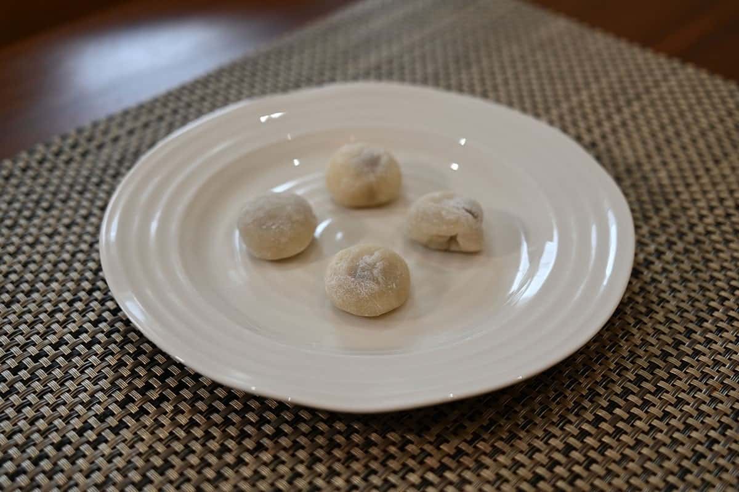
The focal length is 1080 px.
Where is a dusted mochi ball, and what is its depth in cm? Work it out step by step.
Location: (367, 280)
Edge pixels: (324, 278), (410, 281)
Size in pixels = sqrt((410 - 324)^2 + (281 - 278)^2) = 86 px
Physical size ≈ 3.5 cm
Depth = focal length * physical size / size in pixels = 1080 * 3.5 / 86 = 44.0 cm
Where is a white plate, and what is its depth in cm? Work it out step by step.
Location: (448, 297)
Edge pixels: (100, 249), (632, 249)
Size in pixels = 632 - 100 = 532 px
Physical size ≈ 22.9 cm
Depth = focal length * physical size / size in pixels = 1080 * 22.9 / 532 = 46.5 cm
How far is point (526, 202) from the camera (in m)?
0.50
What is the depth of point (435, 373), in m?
0.40
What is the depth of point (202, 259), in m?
0.47
